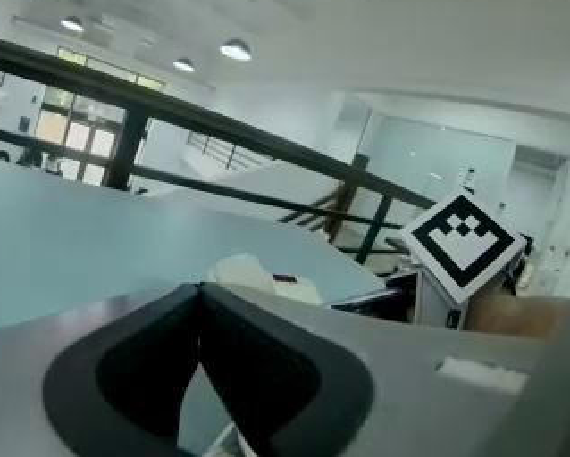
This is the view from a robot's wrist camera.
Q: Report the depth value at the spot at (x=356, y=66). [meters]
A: 3.49 m
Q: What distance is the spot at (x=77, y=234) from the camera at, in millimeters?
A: 369 mm
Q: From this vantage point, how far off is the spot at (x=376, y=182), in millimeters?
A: 1402 mm
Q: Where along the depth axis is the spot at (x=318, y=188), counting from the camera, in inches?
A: 135 in
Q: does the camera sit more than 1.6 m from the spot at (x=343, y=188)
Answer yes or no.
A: yes
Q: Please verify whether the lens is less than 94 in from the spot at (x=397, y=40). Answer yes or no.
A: no
